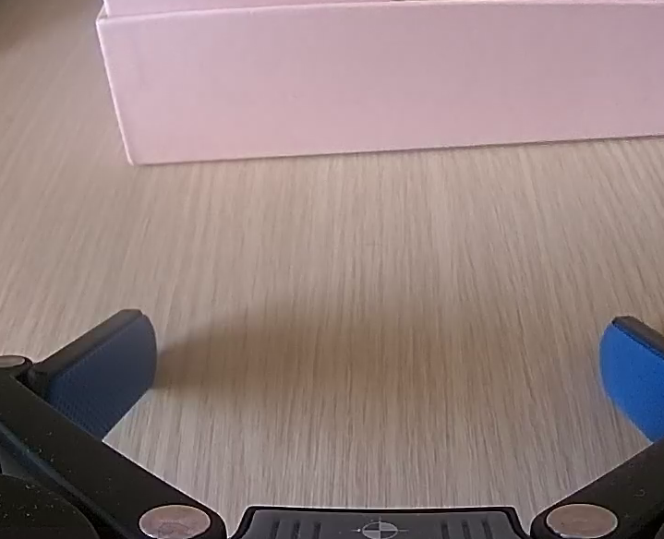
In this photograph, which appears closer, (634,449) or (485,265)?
(634,449)

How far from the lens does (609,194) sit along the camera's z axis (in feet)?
0.639

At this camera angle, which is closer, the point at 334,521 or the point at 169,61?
the point at 334,521

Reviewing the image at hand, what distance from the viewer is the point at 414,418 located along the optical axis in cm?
15.0

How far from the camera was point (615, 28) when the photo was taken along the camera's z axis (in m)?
0.178

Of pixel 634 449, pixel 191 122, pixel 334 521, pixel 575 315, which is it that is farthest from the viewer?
pixel 191 122

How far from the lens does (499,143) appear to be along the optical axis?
0.679 feet

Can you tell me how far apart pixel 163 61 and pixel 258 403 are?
0.094m

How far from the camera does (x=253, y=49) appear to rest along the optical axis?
178 mm

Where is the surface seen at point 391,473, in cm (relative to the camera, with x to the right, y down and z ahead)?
(1.2, 4.3, 14.1)

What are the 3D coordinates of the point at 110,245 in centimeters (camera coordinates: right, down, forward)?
(-6.2, -0.5, 18.7)

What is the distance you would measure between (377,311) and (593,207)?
0.074 m

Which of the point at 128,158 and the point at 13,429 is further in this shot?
the point at 128,158

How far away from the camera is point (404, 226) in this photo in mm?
190

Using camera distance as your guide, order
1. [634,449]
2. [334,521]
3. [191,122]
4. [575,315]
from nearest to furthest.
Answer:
[334,521] → [634,449] → [575,315] → [191,122]

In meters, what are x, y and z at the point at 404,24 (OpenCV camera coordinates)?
(0.019, -0.065, 0.174)

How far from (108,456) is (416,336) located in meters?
0.099

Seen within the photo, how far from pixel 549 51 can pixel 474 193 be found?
4.7cm

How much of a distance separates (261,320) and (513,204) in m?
0.079

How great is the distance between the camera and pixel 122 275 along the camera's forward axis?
0.589ft

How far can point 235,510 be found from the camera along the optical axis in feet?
0.446

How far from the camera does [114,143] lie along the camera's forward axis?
21.9 centimetres

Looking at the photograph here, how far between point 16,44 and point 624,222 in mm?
253
